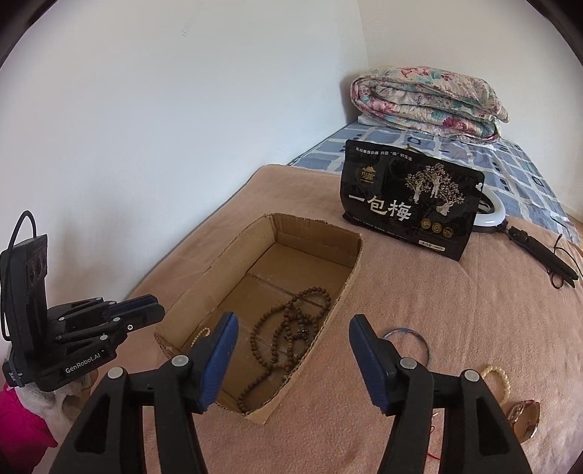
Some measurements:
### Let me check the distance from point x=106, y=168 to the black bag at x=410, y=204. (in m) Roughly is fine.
It comes to 0.52 m.

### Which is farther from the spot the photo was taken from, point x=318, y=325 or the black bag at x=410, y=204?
The black bag at x=410, y=204.

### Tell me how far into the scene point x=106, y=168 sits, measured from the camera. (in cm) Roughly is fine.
I'd say 30 cm.

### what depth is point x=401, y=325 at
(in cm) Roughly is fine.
The depth is 26 cm.

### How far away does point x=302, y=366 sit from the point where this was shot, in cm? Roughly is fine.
Roughly 19 cm.

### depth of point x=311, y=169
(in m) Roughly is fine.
Its depth is about 0.62 m.

